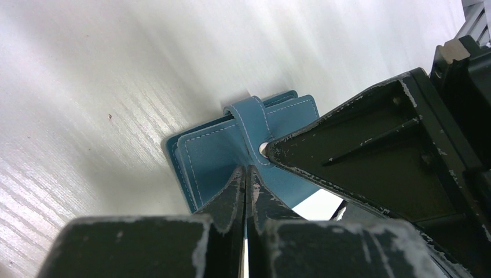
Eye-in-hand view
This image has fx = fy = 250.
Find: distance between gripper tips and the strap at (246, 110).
About 3.6 cm straight-line.

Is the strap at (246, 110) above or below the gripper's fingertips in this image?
The strap at (246, 110) appears above the gripper's fingertips in the image.

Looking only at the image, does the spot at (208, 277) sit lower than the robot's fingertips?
Yes.

